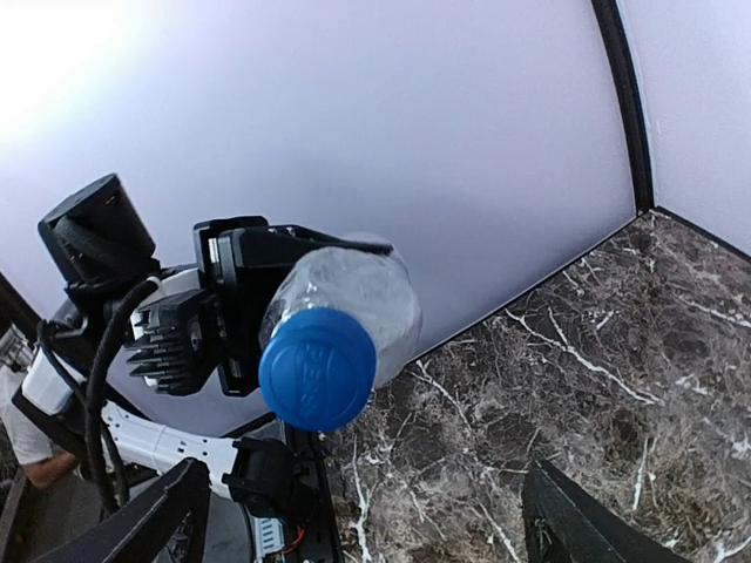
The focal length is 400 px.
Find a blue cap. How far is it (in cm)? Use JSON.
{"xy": [319, 363], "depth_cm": 9.7}
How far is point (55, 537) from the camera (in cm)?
165.4
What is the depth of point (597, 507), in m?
0.065
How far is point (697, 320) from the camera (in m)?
0.407
